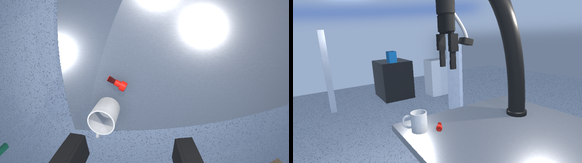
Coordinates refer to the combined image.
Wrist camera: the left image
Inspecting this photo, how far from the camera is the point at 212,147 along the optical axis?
1.37 m

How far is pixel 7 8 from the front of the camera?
89.5 cm

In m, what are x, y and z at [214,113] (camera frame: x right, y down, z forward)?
(0.214, 0.098, 0.379)

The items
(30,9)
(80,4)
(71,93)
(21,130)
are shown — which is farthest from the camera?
(21,130)

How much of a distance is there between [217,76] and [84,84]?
1.202ft

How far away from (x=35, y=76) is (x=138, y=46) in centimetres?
138.0

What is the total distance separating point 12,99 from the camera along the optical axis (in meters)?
1.19

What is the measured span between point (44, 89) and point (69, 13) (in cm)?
122.7

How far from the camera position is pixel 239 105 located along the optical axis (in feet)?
1.23

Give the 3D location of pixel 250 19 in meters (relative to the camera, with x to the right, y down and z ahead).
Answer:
(0.320, -0.187, 0.303)

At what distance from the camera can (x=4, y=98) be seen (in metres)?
1.19

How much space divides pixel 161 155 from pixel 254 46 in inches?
55.35

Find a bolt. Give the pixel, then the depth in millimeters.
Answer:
(118, 83), 330 millimeters

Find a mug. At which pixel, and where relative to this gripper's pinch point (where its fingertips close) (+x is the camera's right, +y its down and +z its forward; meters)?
(102, 119), offset (-0.104, 0.054, 0.264)

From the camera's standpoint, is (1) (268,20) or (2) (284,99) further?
(2) (284,99)

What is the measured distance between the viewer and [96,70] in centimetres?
34.1

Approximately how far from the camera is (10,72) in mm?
1102

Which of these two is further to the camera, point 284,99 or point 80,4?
point 284,99

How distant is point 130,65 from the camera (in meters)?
0.34
